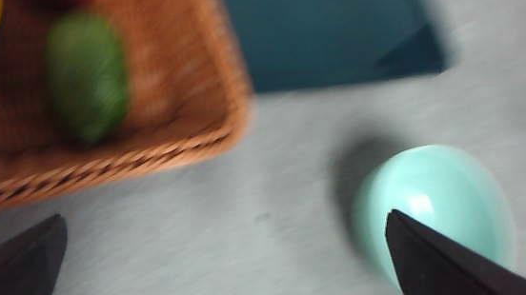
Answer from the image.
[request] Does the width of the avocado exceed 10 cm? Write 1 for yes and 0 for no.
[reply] 0
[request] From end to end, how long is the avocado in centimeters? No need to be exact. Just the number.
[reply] 8
